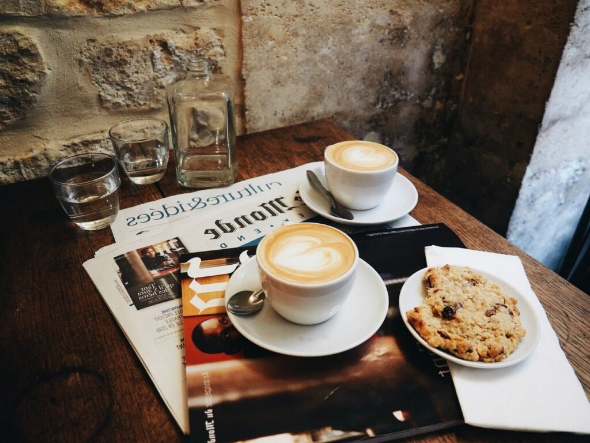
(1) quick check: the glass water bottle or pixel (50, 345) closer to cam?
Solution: pixel (50, 345)
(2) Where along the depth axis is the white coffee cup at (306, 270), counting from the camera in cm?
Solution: 54.9
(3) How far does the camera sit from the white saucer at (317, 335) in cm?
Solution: 55.3
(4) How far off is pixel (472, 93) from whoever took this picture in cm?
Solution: 117.2
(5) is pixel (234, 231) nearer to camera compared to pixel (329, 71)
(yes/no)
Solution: yes
